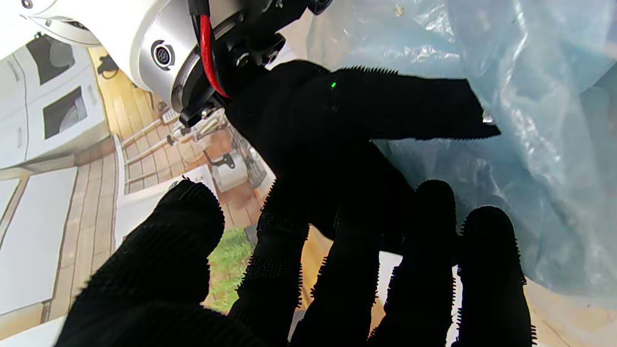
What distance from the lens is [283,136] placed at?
139mm

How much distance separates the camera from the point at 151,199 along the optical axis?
1.970ft

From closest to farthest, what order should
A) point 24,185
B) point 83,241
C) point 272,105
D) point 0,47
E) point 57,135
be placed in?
point 272,105
point 83,241
point 24,185
point 57,135
point 0,47

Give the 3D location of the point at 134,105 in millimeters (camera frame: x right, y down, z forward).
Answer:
(-408, -159, 772)

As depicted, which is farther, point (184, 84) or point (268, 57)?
point (268, 57)

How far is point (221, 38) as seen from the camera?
0.509 feet

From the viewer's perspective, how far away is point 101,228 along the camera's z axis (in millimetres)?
558

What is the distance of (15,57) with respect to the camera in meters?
0.98

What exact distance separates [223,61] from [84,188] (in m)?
0.65

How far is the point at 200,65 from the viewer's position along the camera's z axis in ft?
0.51

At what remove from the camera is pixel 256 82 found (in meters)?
0.17

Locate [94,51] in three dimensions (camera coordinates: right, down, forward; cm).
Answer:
(-57.9, -32.8, 89.8)

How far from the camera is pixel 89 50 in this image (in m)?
0.91

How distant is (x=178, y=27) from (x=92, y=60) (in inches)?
36.76

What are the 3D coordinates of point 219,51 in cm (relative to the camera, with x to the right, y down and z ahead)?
(-4.2, -5.8, 15.6)

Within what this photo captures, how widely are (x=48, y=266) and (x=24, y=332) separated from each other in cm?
11.0

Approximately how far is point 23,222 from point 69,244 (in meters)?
0.14

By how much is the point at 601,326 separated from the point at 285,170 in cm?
25.5

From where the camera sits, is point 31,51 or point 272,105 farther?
point 31,51

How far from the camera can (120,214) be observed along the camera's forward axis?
57.9 cm

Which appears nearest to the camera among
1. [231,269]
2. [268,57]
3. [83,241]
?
[268,57]

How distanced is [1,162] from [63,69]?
0.29m
